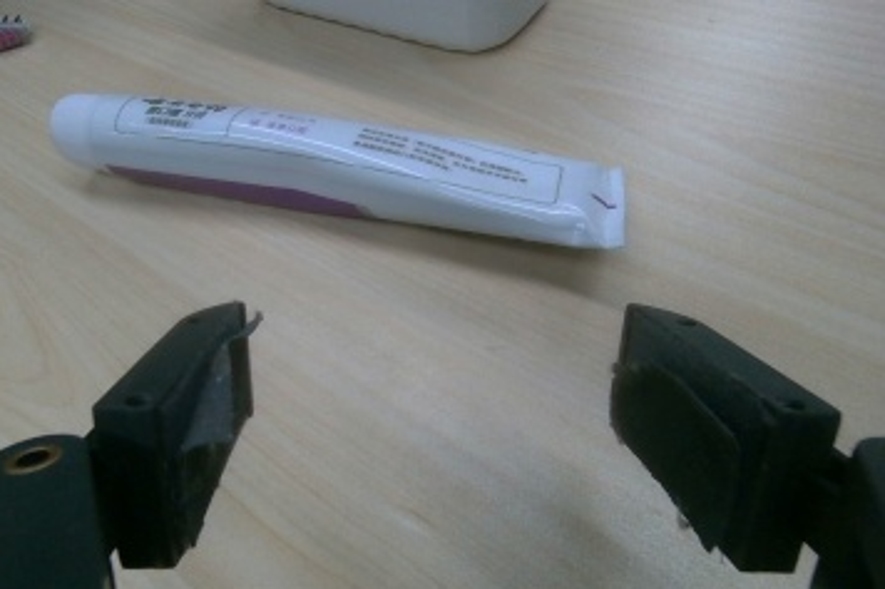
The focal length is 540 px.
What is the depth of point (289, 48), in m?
0.250
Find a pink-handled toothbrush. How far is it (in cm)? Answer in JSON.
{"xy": [1, 33], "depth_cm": 28.2}
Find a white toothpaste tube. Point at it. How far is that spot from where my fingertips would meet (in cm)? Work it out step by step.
Where the fingertips would meet: at (424, 329), depth ~ 11.2 cm
White toothpaste tube: at (304, 162), depth ~ 16.8 cm
Forward = object depth - fingertip depth = 16.8 - 11.2 = 5.6 cm
Right of the fingertips ~ -3.3 cm
Down from the fingertips ~ -4.9 cm
Distance = sqrt(forward**2 + right**2 + down**2) = sqrt(5.6**2 + (-3.3)**2 + (-4.9)**2) = 8.1 cm
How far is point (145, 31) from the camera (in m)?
0.279
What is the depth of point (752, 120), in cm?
18.5
